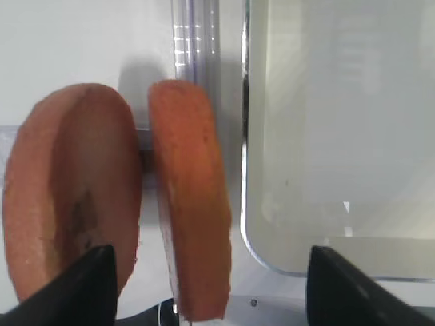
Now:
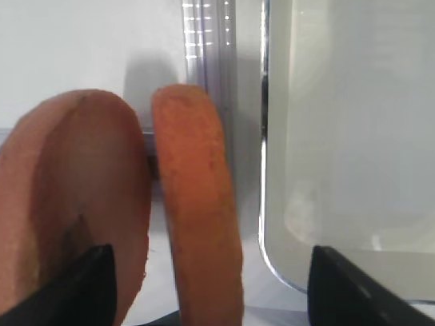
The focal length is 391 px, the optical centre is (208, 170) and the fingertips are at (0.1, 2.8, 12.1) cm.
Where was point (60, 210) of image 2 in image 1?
[72, 183]
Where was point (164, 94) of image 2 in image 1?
[161, 85]
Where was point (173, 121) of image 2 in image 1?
[171, 106]
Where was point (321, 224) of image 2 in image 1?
[295, 212]
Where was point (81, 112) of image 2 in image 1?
[88, 101]
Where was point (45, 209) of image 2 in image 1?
[61, 180]
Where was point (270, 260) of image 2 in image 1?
[250, 244]
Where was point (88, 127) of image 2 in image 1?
[94, 114]
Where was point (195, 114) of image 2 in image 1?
[190, 101]
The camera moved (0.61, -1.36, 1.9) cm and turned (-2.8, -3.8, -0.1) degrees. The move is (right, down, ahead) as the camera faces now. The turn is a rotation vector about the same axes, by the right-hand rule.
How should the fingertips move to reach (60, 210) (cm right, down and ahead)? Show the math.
Match in image 1: (72, 183)
Lens distortion: small
With the camera's turn undone = (72, 183) rotated by (2.8, 3.8, 0.1) degrees = (101, 164)
Parallax in y = 164 - 210 = -46 px
Pixels from centre = 164 - 170 = -6 px
Depth = (focal length * move down - pixels from centre * move ahead) / parallax = (391 * (-1.36) - (-6) * 1.9) / (-46) = (-531.76 - (-11.4)) / (-46) = -520.36 / (-46) = 11.3 cm
Right of the camera = (x - centre x) * depth / focal length = (60 - 208) * 11.3 / 391 = -4.3 cm
Down from the camera = (y - centre y) * depth / focal length = (210 - 170) * 11.3 / 391 = 1.2 cm
Offset = (right, down, depth) - fingertips = (-4.3, 1.2, 11.3) - (0.1, 2.8, 12.1) = (-4.4, -1.6, -0.8) cm
Between the fingers? no
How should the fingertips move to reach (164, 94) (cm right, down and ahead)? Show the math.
Match in image 1: (161, 85)
Lens distortion: small
With the camera's turn undone = (161, 85) rotated by (2.8, 3.8, 0.1) degrees = (187, 65)
Parallax in y = 65 - 94 = -29 px
Pixels from centre = 65 - 170 = -105 px
Depth = (focal length * move down - pixels from centre * move ahead) / parallax = (391 * (-1.36) - (-105) * 1.9) / (-29) = (-531.76 - (-199.5)) / (-29) = -332.26 / (-29) = 11.5 cm
Right of the camera = (x - centre x) * depth / focal length = (164 - 208) * 11.5 / 391 = -1.3 cm
Down from the camera = (y - centre y) * depth / focal length = (94 - 170) * 11.5 / 391 = -2.2 cm
Offset = (right, down, depth) - fingertips = (-1.3, -2.2, 11.5) - (0.1, 2.8, 12.1) = (-1.4, -5.0, -0.6) cm
Between the fingers? no
